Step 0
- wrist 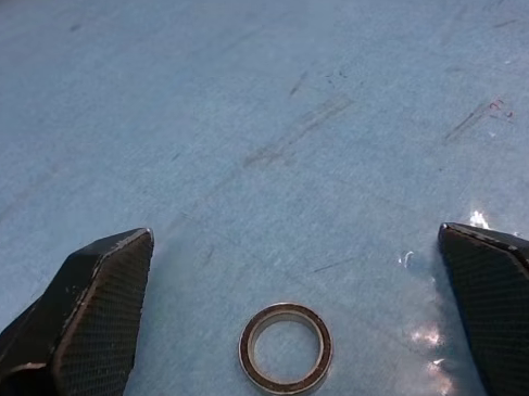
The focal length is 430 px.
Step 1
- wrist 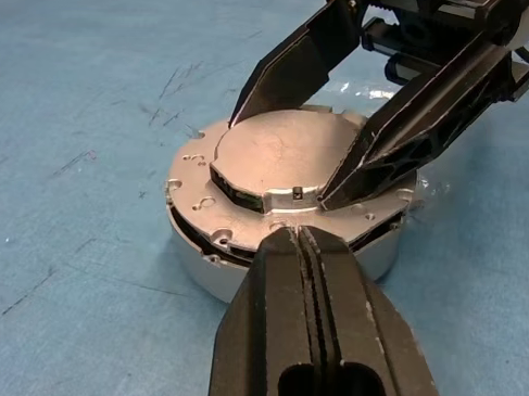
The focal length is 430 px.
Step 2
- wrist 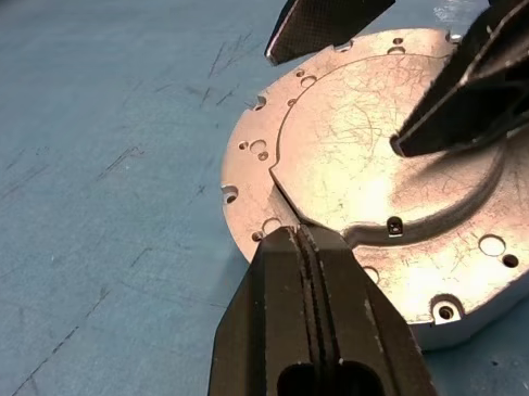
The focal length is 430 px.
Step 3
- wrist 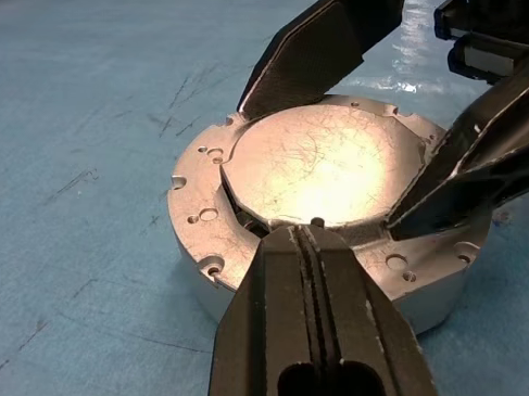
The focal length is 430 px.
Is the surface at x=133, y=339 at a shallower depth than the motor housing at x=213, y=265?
no
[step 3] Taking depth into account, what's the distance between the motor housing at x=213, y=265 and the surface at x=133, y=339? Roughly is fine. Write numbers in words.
four centimetres
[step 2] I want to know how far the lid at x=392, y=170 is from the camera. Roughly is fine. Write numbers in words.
eleven centimetres
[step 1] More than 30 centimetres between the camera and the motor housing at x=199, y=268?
no
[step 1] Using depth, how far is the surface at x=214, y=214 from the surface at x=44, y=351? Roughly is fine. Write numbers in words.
eight centimetres
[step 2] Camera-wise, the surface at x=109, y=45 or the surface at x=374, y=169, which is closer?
the surface at x=374, y=169
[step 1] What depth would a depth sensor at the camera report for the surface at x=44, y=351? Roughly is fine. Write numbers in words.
fifteen centimetres
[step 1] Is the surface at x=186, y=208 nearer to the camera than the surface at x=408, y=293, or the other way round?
the surface at x=186, y=208
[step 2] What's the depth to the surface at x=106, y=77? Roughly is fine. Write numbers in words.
twenty-six centimetres
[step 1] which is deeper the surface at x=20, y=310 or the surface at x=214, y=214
the surface at x=20, y=310
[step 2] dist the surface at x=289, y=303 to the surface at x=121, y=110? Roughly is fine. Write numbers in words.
twenty centimetres
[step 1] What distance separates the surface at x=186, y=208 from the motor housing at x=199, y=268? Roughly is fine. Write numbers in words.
two centimetres
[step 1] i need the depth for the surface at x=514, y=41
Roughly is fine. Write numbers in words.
sixteen centimetres
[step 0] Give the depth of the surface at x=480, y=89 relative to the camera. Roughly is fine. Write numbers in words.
fourteen centimetres
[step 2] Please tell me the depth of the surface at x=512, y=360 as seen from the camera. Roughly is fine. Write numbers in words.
eleven centimetres
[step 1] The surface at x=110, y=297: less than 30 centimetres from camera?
yes
